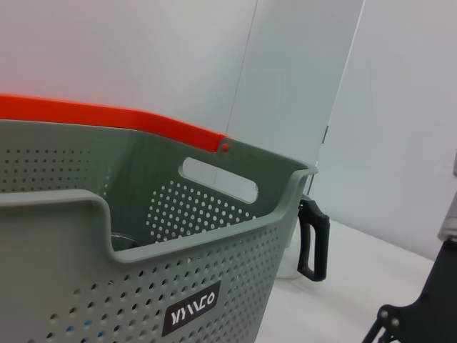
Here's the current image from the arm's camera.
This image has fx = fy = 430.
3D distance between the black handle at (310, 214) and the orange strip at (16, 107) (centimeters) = 38.0
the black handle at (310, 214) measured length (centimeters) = 10.9
